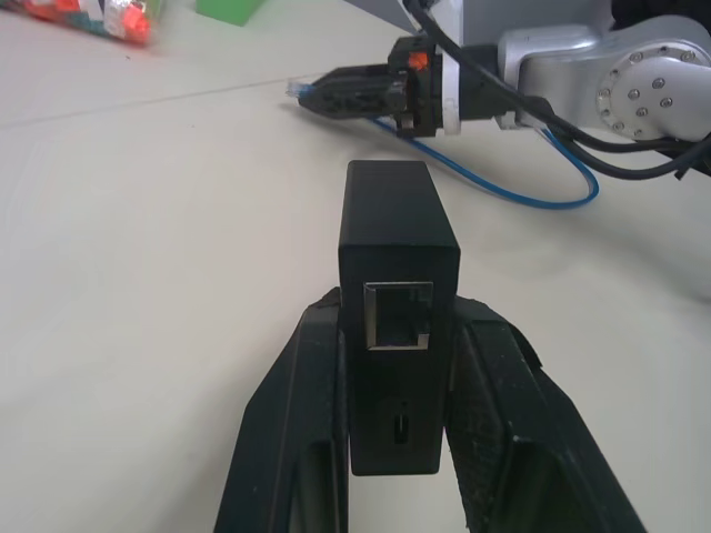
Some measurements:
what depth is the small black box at about 7.4 centimeters
